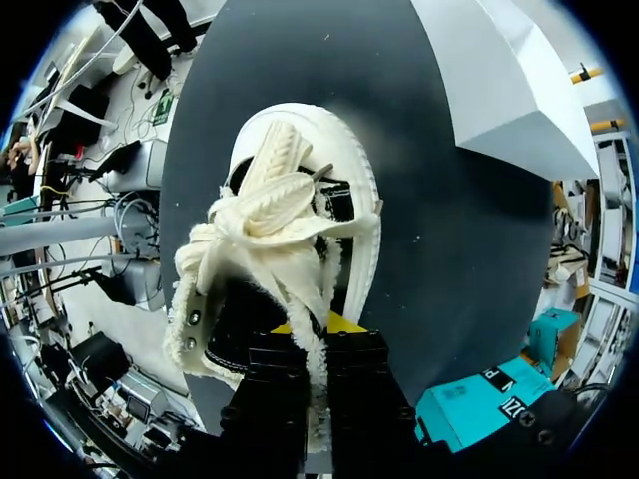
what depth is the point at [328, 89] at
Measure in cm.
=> 20
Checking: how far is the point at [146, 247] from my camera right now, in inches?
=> 28
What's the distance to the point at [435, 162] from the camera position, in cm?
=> 21
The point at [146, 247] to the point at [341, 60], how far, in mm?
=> 994
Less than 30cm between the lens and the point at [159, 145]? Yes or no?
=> no
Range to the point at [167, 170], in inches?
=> 8
